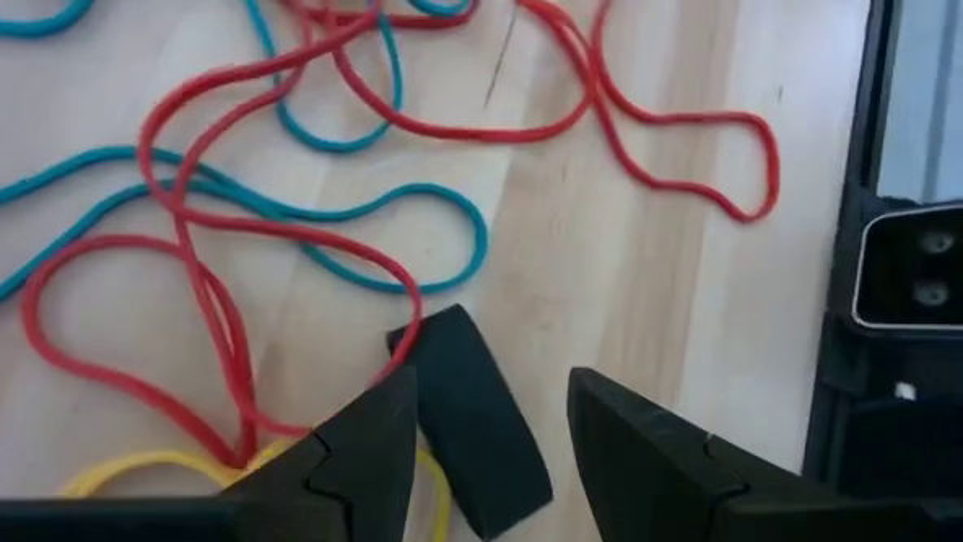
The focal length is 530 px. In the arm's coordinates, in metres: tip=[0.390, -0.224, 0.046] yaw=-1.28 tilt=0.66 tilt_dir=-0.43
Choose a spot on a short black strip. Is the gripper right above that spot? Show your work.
Short black strip: pixel (467, 425)
Where the gripper would land: (467, 387)
Gap right in the image ~ 0.000 m
Gap up in the image ~ -0.009 m
Image right, in the arm's axes = (cos(yaw), sin(yaw)) = (cos(-1.28), sin(-1.28)) = (0.287, -0.958)
Image up, in the arm's axes = (-sin(yaw), cos(yaw)) = (0.958, 0.287)
Move = gap right * image right + gap up * image up = 0.000 * (0.287, -0.958) + (-0.009) * (0.958, 0.287) = (-0.009, -0.003) m
New position = tip + move = (0.390, -0.224) + (-0.009, -0.003) = (0.381, -0.227) m
Length of the move = sqrt((-0.009)**2 + (-0.003)**2) = 0.009 m
Lined up (within 0.02 m)? 0.009 < 0.02, so yes
